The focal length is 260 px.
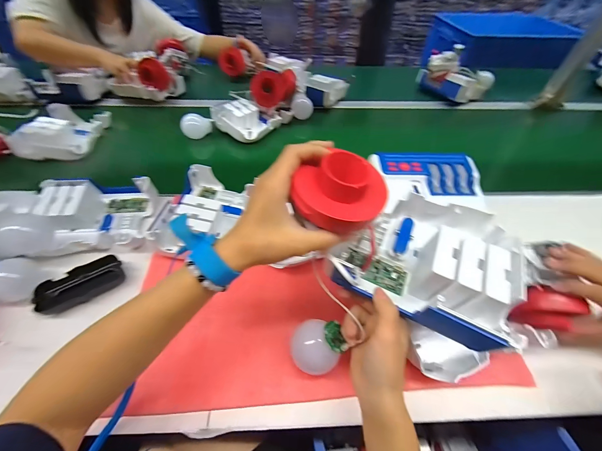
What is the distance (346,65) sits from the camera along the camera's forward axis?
196.9 cm

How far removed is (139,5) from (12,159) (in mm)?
752

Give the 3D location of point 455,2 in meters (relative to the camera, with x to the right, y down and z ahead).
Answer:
(1.100, -1.589, 1.842)

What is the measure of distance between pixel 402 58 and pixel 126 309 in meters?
2.52

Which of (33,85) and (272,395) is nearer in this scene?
(272,395)

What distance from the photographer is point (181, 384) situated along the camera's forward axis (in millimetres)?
324

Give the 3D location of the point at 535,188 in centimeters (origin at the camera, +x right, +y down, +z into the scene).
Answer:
(118.0, -18.5, 130.6)

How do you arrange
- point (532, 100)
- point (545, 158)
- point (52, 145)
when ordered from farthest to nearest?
point (545, 158), point (532, 100), point (52, 145)

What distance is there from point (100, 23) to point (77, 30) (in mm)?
123

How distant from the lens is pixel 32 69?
0.83 meters

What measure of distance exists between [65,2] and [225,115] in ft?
2.53

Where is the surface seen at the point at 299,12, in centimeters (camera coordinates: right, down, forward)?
(-0.8, -145.9, 176.7)

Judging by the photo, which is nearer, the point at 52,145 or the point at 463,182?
the point at 463,182

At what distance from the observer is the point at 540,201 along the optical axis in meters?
0.73

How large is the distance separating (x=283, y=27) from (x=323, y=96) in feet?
4.76

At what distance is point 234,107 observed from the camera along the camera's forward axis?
2.195ft

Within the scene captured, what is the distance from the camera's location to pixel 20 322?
1.277 ft

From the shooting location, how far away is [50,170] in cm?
65.8

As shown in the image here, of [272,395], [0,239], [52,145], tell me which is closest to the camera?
[272,395]

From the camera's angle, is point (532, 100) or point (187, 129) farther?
point (532, 100)

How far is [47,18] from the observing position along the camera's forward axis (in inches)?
31.44

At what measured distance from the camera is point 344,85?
83.5cm

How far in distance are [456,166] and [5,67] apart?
147.1 centimetres
